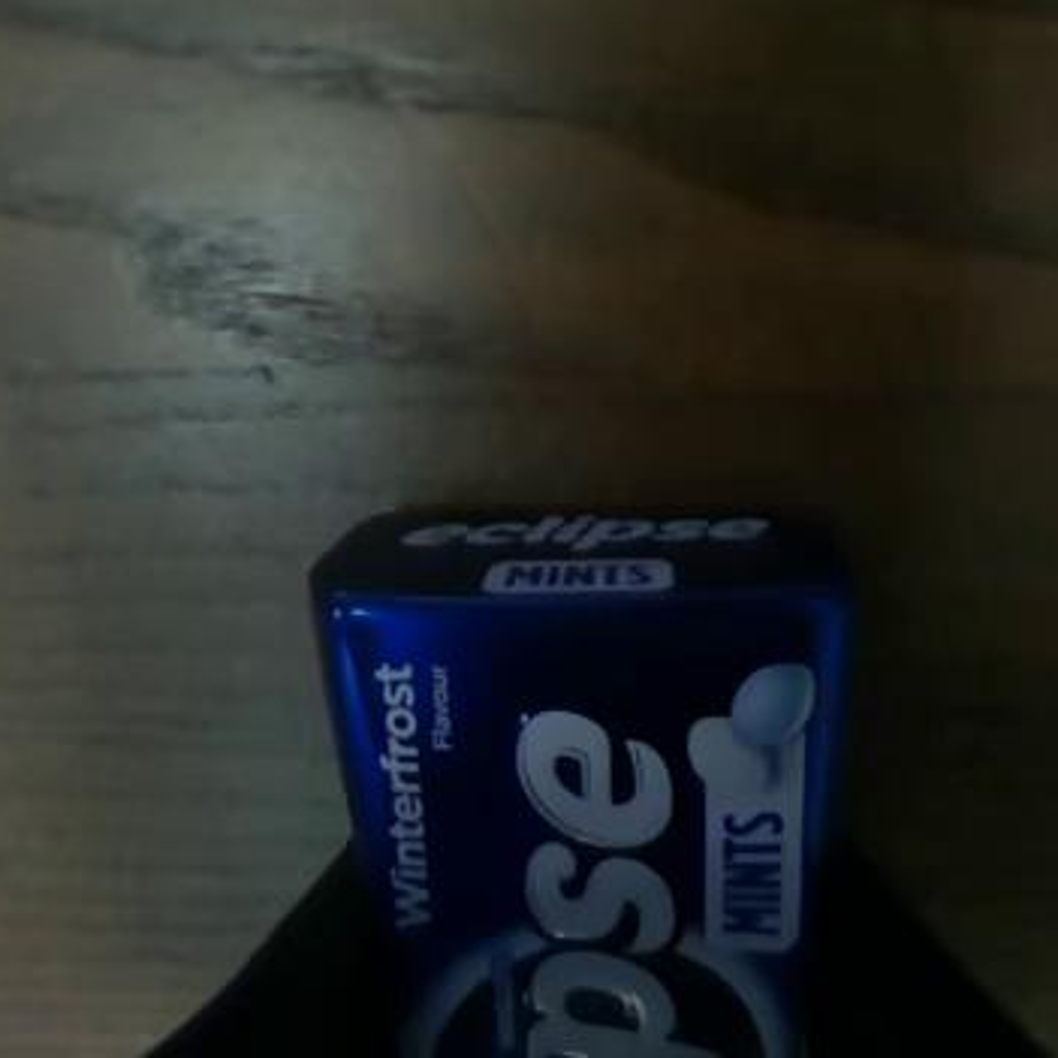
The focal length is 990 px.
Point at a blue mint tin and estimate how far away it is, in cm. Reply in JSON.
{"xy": [592, 788], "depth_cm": 7.0}
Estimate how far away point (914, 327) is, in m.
0.084
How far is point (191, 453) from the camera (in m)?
0.088
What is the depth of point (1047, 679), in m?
0.094
